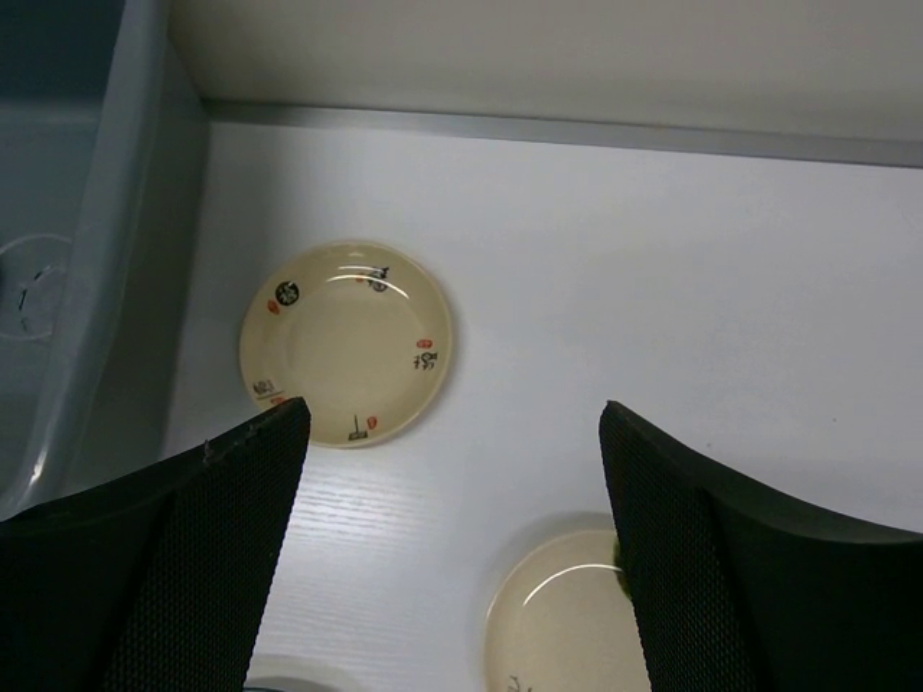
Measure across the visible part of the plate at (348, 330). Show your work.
Actual size ≈ 15.0 cm
Edge pixels: (262, 285), (432, 397)
Size in the image = √((432 − 262)² + (397 − 285)²) = 204 px
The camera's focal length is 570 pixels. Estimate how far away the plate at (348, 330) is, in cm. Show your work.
Distance = focal length × actual size / size in the image = 570 × 15.0 / 204 = 41.9 cm
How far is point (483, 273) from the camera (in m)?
0.429
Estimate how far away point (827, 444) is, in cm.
39.3
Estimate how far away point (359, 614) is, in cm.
36.5
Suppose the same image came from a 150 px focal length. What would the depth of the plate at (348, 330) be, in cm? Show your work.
Distance = focal length × actual size / size in the image = 150 × 15.0 / 204 = 11.0 cm
